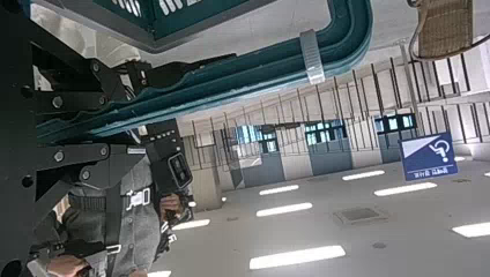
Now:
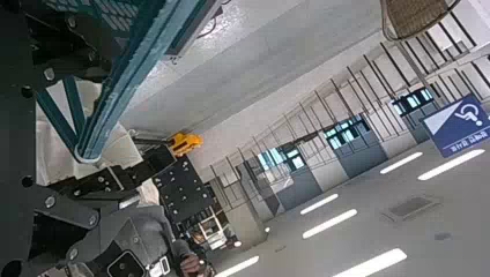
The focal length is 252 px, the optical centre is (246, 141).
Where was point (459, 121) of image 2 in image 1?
[430, 153]
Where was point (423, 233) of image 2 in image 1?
[364, 239]
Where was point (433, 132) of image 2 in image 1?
[406, 155]
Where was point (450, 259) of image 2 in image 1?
[379, 264]
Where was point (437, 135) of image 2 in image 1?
[408, 159]
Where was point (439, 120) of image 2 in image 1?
[414, 146]
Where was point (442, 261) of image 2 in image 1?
[372, 265]
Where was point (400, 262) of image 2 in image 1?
[337, 258]
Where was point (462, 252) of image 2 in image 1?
[391, 261]
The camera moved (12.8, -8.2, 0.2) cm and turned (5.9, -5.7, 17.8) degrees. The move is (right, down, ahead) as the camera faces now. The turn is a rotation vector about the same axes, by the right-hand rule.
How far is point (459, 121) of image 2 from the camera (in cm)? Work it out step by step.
Match in image 1: (430, 153)
Lens distortion: small
Without the rotation = (430, 153) rotated by (-5.9, 5.7, -17.8) degrees = (469, 115)
Disparity in x = 469 - 459 = 10 px
Pixels from centre = 469 - 246 = 223 px
Depth = (focal length · move right - pixels from centre · move ahead) / disparity = (252 · 12.8 - 223 · 0.2) / 10 = (3225.6 - 44.6) / 10 = 3181 / 10 = 318.1 cm
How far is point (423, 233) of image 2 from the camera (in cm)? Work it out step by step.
Match in image 1: (364, 239)
Lens distortion: small
Without the rotation = (364, 239) rotated by (-5.9, 5.7, -17.8) degrees = (433, 227)
Disparity in x = 433 - 423 = 10 px
Pixels from centre = 433 - 246 = 187 px
Depth = (focal length · move right - pixels from centre · move ahead) / disparity = (252 · 12.8 - 187 · 0.2) / 10 = (3225.6 - 37.4) / 10 = 3188.2 / 10 = 318.8 cm
